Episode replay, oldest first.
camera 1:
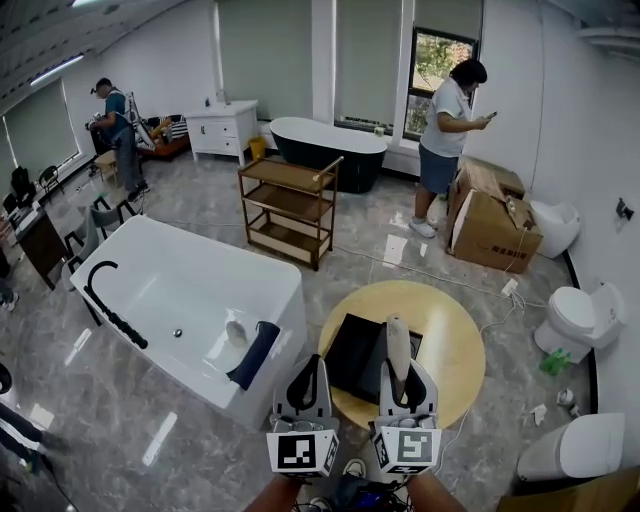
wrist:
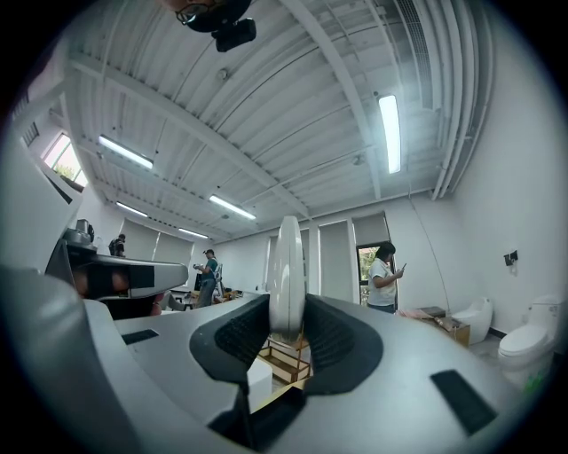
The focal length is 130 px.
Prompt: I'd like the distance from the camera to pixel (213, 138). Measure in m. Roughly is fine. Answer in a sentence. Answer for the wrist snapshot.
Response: I'd say 1.6 meters.

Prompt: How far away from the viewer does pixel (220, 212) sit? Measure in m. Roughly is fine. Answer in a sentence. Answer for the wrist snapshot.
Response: Pixel (220, 212) sits about 3.8 meters away.

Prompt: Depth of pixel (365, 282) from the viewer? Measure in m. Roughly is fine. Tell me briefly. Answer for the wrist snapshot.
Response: About 2.7 meters from the camera.

